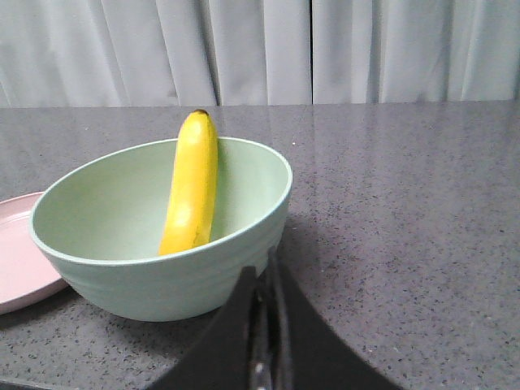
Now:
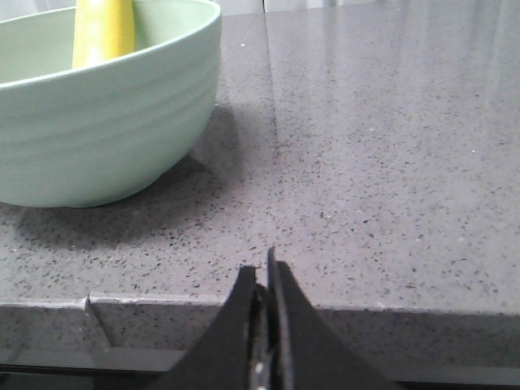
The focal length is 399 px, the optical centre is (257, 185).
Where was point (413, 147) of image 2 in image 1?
[443, 284]
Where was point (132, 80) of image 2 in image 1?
[231, 248]
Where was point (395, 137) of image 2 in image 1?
[427, 271]
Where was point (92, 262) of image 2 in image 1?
hidden
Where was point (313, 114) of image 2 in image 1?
[356, 235]
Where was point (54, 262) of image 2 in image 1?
[153, 367]
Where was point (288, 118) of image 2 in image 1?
[335, 236]
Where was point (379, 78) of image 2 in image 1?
[415, 199]
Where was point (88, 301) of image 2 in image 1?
out of view
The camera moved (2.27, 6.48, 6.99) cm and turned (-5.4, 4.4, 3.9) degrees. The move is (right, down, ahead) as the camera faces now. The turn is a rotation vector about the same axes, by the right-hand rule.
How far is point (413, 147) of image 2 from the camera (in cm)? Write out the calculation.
Same point in image 1: (443, 284)
Lens distortion: small
Corrected for the turn = (443, 284) rotated by (5.4, -4.4, -3.9) degrees = (409, 231)
Shift in y = 231 - 147 = 84 px
Pixels from centre = 231 - 185 = 46 px
Depth = (focal length · move down - pixels from centre · move ahead) / shift = (399 · 6.48 - 46 · 6.99) / 84 = (2585.52 - 321.54) / 84 = 2263.98 / 84 = 27.0 cm
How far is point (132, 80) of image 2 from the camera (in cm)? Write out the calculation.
Same point in image 1: (231, 248)
Lens distortion: small
Corrected for the turn = (231, 248) rotated by (5.4, -4.4, -3.9) degrees = (204, 213)
Shift in y = 213 - 80 = 133 px
Pixels from centre = 213 - 185 = 28 px
Depth = (focal length · move down - pixels from centre · move ahead) / shift = (399 · 6.48 - 28 · 6.99) / 133 = (2585.52 - 195.72) / 133 = 2389.8 / 133 = 18.0 cm
